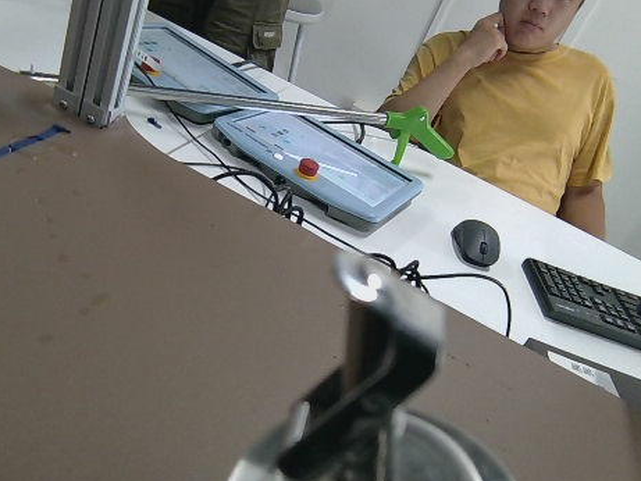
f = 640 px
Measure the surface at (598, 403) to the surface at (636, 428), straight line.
Approximately 0.038 m

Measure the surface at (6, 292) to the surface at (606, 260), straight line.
Approximately 1.056 m

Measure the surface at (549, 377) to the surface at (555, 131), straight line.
Approximately 0.983 m

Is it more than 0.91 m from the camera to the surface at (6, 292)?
No

